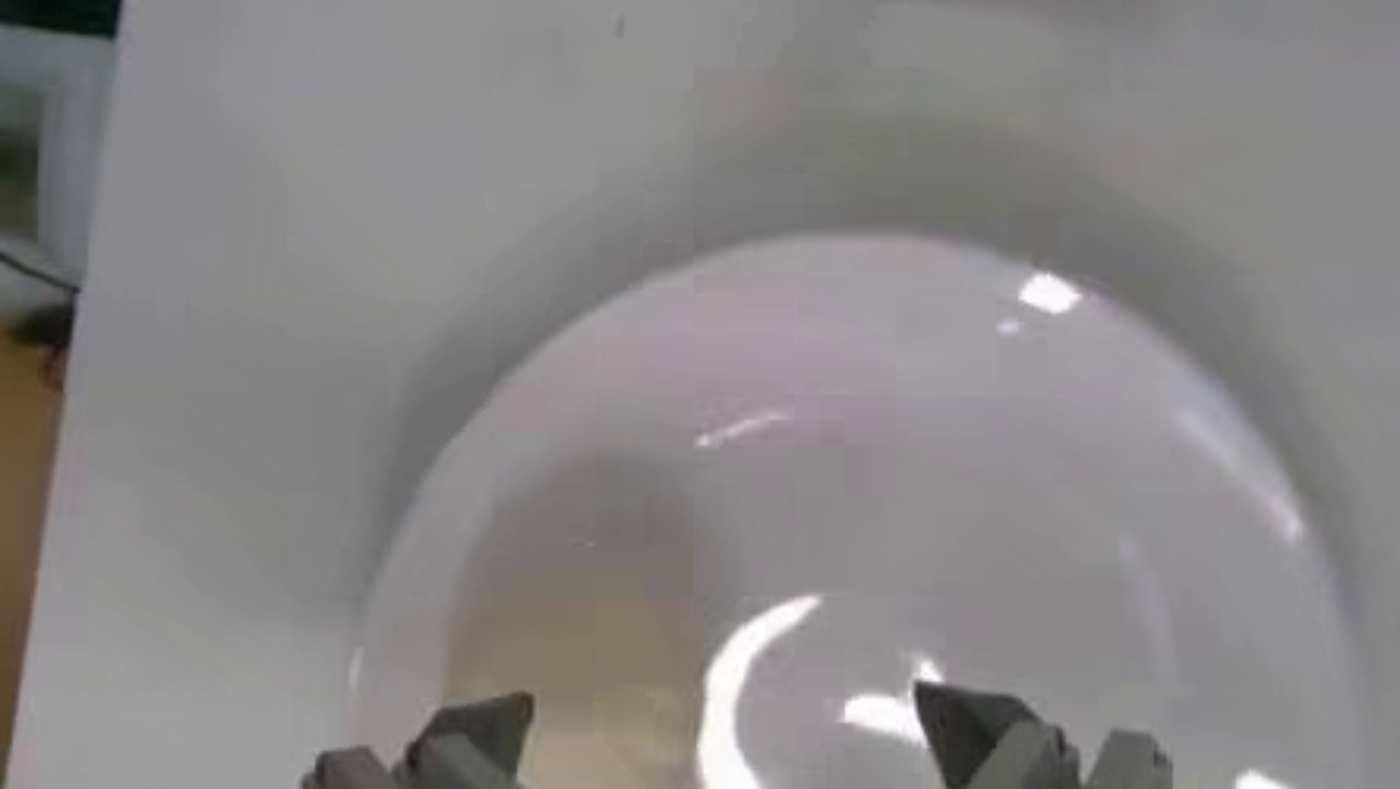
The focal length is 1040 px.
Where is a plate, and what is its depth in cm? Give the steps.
Position in the image: (1199, 427)
Endpoints: (475, 419), (1353, 747)
Apparent size = √((1353 - 475)² + (747 - 419)²) = 937 px
Actual size ≈ 29.7 cm
Depth = focal length · actual size / apparent size = 1040 · 29.7 / 937 = 33.0 cm
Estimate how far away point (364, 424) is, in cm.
34.1
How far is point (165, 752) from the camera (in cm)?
33.7
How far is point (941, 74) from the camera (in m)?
0.351
